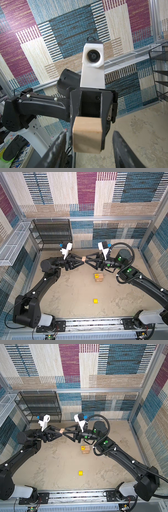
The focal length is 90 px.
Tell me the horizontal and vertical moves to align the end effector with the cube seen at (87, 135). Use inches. Left by 0.1 inches, then up by 0.1 inches
